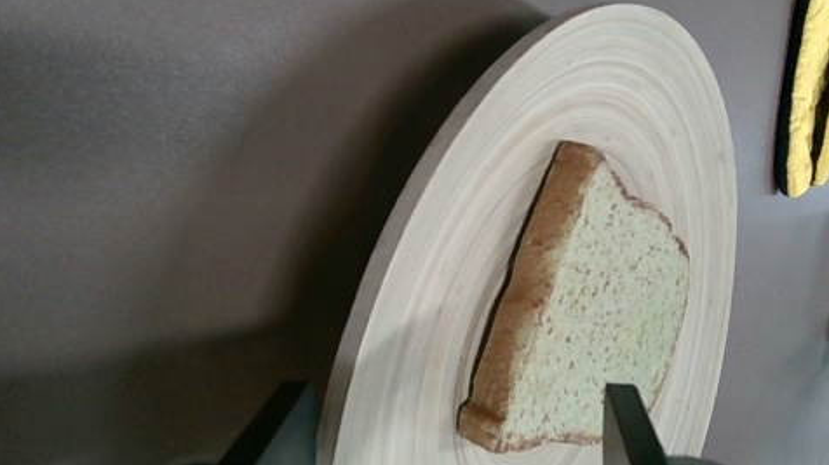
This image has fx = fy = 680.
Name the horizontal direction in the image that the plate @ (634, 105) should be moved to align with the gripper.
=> left
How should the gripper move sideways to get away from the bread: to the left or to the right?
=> left
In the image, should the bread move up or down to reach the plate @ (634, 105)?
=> up
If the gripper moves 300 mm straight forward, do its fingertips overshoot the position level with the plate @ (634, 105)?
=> yes
